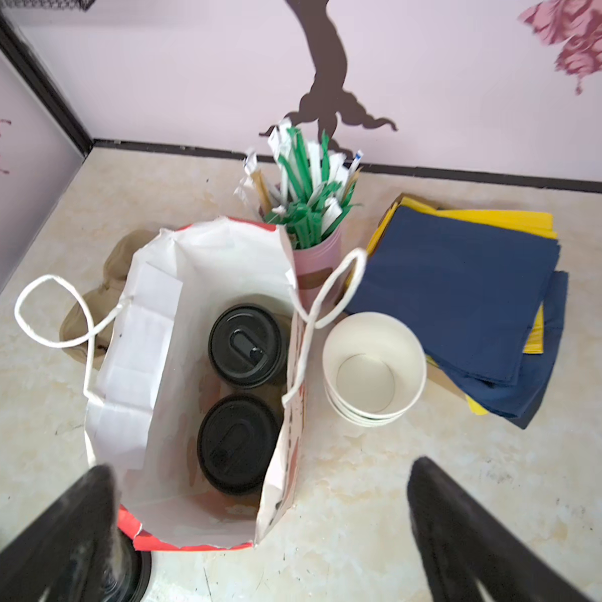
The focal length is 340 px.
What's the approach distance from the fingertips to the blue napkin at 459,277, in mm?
336
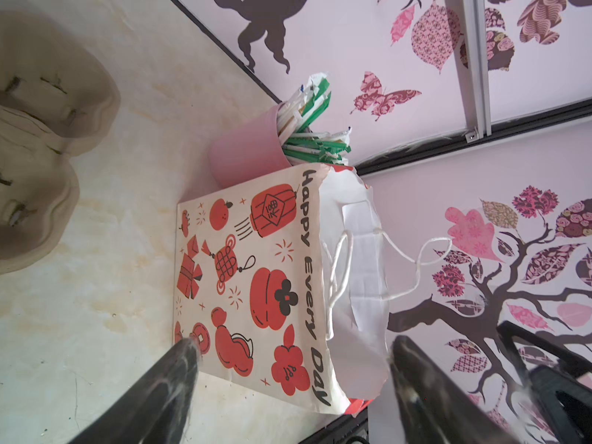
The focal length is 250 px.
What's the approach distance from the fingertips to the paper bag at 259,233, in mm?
166
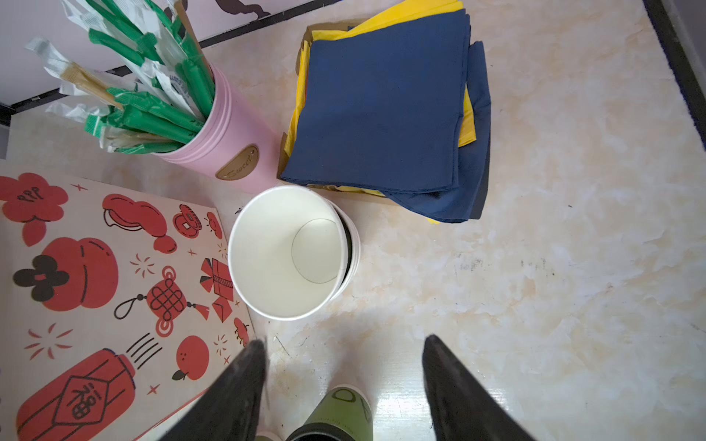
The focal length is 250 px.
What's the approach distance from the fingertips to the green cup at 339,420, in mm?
61
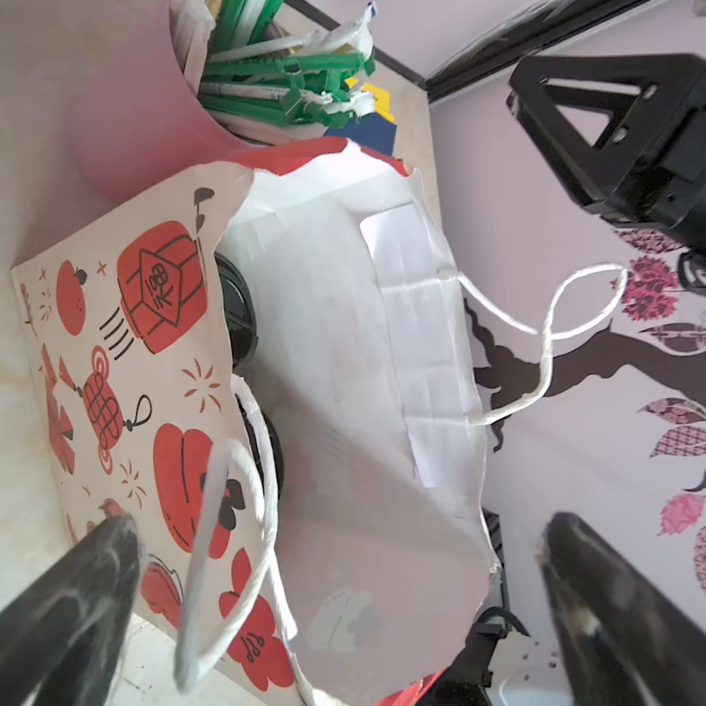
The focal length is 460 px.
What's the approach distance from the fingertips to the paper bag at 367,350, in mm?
175
